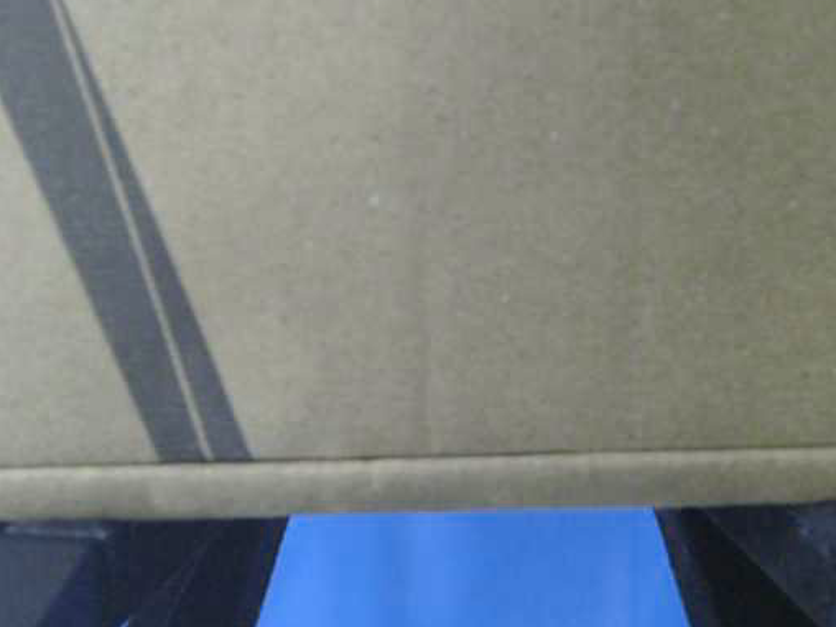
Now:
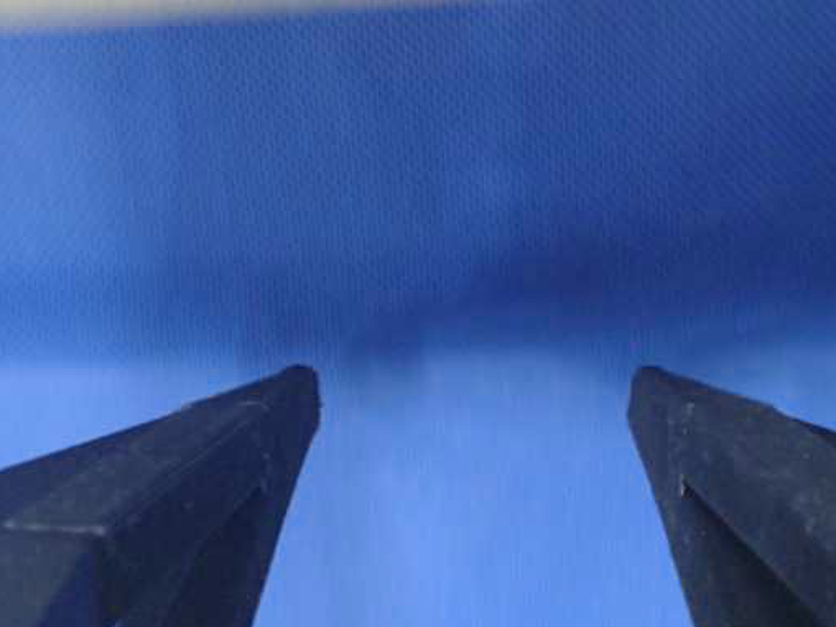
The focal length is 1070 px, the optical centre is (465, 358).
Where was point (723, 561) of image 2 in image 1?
on the gripper
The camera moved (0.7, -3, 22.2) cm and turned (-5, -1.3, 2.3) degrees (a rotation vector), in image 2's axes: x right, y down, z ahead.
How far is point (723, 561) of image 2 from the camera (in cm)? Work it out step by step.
In image 1: it moves with the camera, so can't triangulate
Depth ≈ 12.6 cm
